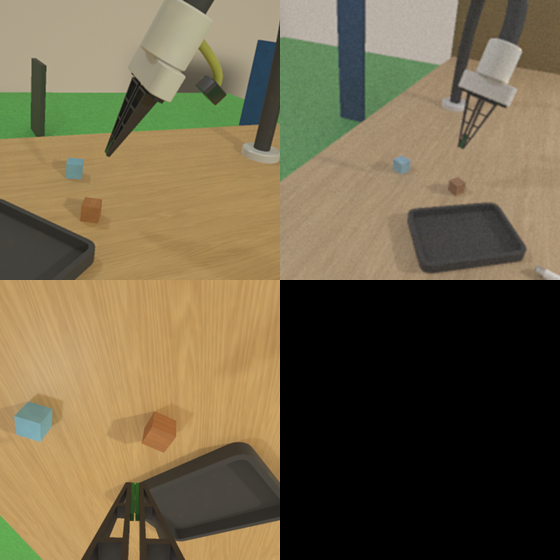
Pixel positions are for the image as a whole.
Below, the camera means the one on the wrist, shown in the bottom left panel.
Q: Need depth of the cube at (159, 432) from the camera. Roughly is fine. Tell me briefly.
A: It's about 22cm away.
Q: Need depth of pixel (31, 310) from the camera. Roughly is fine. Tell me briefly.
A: It's about 19cm away.
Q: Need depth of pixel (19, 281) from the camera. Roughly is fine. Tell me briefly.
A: It's about 17cm away.
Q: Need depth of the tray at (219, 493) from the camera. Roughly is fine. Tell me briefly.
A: It's about 30cm away.
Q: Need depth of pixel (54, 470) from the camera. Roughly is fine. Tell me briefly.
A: It's about 32cm away.
